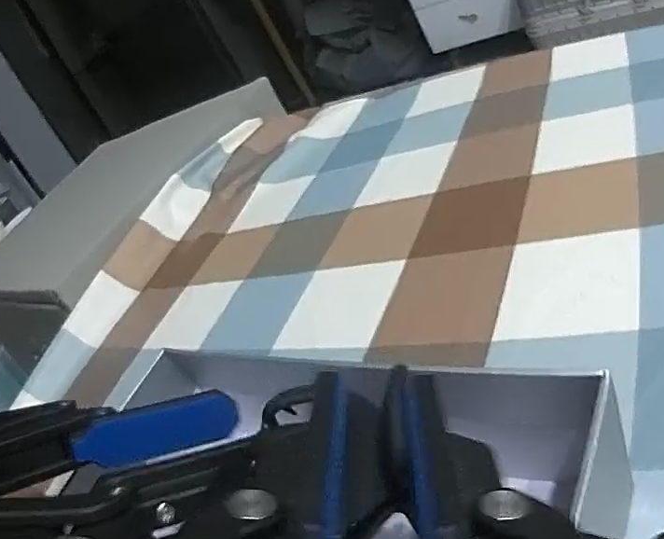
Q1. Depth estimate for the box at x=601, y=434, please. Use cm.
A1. 12.0 cm

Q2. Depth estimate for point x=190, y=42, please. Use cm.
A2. 193.6 cm

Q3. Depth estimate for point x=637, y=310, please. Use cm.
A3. 20.9 cm

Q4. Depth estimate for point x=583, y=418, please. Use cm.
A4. 13.9 cm

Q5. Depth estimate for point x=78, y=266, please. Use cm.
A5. 46.4 cm

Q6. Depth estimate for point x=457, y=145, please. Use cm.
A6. 38.9 cm

